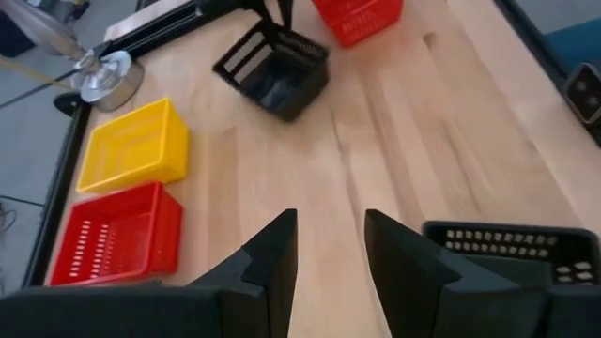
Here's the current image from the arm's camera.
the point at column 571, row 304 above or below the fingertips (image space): below
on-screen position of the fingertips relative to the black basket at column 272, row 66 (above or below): below
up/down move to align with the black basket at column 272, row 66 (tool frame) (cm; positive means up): 4.9
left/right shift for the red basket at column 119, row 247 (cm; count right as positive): -26.8
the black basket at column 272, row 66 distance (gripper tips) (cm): 41.1
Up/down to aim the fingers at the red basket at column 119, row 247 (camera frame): down
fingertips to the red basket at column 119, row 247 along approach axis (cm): 26.4
